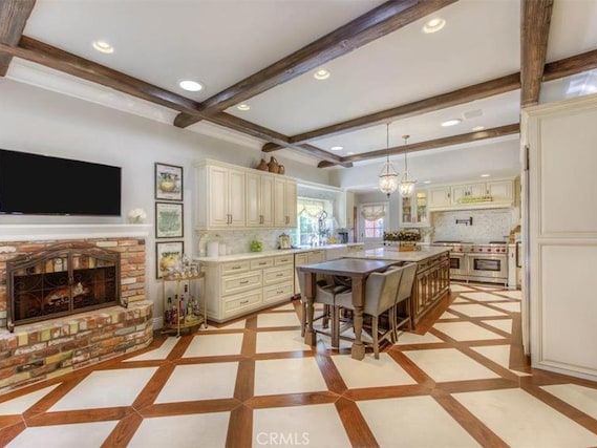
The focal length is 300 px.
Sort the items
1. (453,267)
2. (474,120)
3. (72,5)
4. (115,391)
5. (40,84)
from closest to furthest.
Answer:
(72,5) → (115,391) → (40,84) → (474,120) → (453,267)

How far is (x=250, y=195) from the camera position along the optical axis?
16.0 ft

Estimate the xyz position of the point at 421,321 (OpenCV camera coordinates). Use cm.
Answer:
(168, 134, 415)

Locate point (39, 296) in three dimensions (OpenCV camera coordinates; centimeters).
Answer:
(-249, 69, 272)

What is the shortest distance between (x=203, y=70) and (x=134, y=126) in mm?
1335

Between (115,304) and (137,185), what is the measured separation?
1451mm

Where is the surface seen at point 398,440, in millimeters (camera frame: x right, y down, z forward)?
(621, 1357, 1890)

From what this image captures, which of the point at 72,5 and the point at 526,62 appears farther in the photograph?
the point at 526,62

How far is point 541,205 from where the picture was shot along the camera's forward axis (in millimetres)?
2742

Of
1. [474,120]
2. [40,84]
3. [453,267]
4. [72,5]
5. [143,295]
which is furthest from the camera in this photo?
[453,267]

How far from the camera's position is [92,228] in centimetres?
302

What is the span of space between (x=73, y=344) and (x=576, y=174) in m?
4.72

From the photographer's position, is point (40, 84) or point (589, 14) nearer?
point (589, 14)

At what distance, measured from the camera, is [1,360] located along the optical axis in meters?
2.29

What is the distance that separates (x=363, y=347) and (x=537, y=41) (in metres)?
2.95

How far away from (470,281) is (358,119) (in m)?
4.66

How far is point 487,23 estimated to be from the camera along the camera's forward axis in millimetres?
2348

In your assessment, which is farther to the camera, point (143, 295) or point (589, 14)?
point (143, 295)

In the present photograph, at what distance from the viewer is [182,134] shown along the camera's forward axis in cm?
416

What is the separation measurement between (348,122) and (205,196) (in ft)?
7.86

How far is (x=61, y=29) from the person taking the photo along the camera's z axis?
223 cm

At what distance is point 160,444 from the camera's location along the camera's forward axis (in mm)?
1806

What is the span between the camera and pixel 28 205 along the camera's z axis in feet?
8.82
